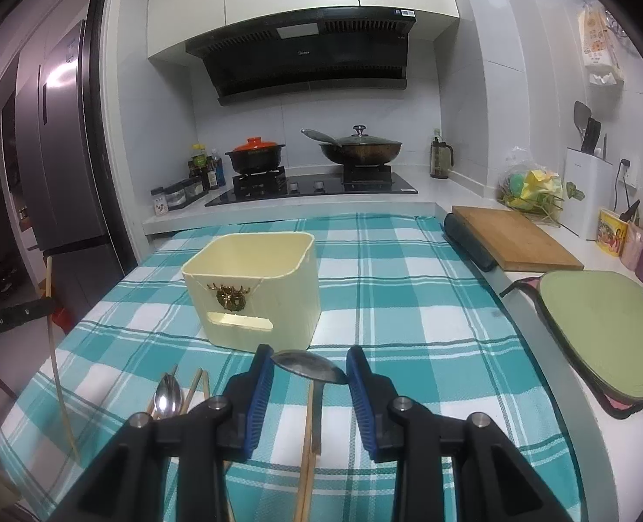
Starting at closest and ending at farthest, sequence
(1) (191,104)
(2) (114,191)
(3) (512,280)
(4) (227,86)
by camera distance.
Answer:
1. (3) (512,280)
2. (2) (114,191)
3. (4) (227,86)
4. (1) (191,104)

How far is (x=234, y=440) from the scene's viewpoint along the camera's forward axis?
57 mm

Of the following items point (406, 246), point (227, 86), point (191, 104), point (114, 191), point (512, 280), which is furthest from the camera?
point (191, 104)

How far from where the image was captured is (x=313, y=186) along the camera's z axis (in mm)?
976

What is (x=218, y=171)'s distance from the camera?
123.2 cm

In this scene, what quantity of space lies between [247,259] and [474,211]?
54.0 cm

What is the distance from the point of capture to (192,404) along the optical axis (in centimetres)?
25.9

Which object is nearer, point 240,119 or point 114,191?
point 114,191

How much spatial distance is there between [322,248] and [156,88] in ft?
3.425

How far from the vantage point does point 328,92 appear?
3.598ft

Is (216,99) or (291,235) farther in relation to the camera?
(216,99)

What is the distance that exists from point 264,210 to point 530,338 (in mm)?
744

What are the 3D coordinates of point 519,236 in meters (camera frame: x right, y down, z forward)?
(0.412, -0.060, 0.441)

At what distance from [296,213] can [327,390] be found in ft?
1.946

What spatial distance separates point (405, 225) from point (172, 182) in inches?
38.49

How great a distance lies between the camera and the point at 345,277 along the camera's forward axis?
49.7 centimetres

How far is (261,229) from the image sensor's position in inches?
30.22

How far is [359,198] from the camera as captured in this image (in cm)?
79.4

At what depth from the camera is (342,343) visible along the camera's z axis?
13.72 inches

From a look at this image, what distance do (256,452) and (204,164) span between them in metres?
1.274

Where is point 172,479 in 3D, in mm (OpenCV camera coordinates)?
(-141, 207, 159)

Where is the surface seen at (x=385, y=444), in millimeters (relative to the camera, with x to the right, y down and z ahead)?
(18, 49, 58)

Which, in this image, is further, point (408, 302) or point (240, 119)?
point (240, 119)
